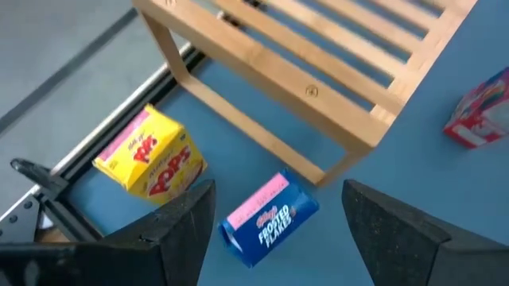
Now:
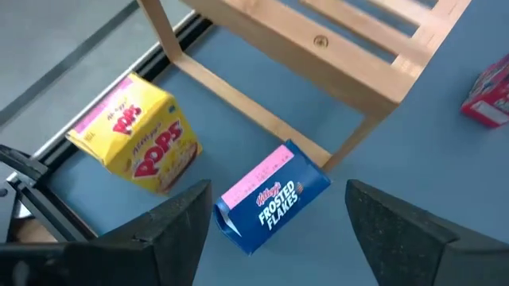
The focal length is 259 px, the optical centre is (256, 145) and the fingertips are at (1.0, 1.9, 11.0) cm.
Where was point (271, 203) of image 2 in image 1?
[268, 225]
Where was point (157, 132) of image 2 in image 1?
[170, 156]
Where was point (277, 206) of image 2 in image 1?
[274, 228]
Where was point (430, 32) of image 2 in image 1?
[403, 83]
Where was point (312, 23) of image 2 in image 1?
[305, 74]
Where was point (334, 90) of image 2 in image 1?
[322, 128]
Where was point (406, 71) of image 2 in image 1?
[381, 118]
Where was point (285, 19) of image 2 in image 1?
[282, 71]
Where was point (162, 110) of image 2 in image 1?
[175, 139]
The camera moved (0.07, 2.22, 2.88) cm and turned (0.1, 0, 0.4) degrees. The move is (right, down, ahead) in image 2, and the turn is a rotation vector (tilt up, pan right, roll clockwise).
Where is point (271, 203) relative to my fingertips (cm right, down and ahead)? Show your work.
Match in image 1: (268, 225)
Lens distortion: small
Without the rotation = (268, 225) rotated by (-0.1, 0, -0.4) degrees = (269, 225)
Disparity in y = 225 − 203 = 22 px
Pixels from centre = 225 − 145 = 80 px
Depth = (focal length × move down − pixels from centre × move ahead) / disparity = (259 × 2.22 − 80 × 2.88) / 22 = (574.98 − 230.4) / 22 = 344.58 / 22 = 15.7 cm
Right of the camera = (x − centre x) × depth / focal length = (271 − 256) × 15.7 / 259 = 0.9 cm
Down from the camera = (y − centre y) × depth / focal length = (203 − 145) × 15.7 / 259 = 3.5 cm
Offset = (right, down, depth) − fingertips = (0.9, 3.5, 15.7) − (1.0, 1.9, 11.0) = (-0.1, 1.6, 4.7) cm
Between the fingers? no
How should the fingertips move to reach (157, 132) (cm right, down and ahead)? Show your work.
Match in image 1: (170, 156)
Lens distortion: small
Without the rotation = (170, 156) rotated by (-0.1, 0, -0.4) degrees = (170, 157)
Disparity in y = 157 − 132 = 25 px
Pixels from centre = 157 − 145 = 12 px
Depth = (focal length × move down − pixels from centre × move ahead) / disparity = (259 × 2.22 − 12 × 2.88) / 25 = (574.98 − 34.56) / 25 = 540.42 / 25 = 21.6 cm
Right of the camera = (x − centre x) × depth / focal length = (157 − 256) × 21.6 / 259 = -8.3 cm
Down from the camera = (y − centre y) × depth / focal length = (132 − 145) × 21.6 / 259 = -1.1 cm
Offset = (right, down, depth) − fingertips = (-8.3, -1.1, 21.6) − (1.0, 1.9, 11.0) = (-9.3, -3.0, 10.6) cm
Between the fingers? no
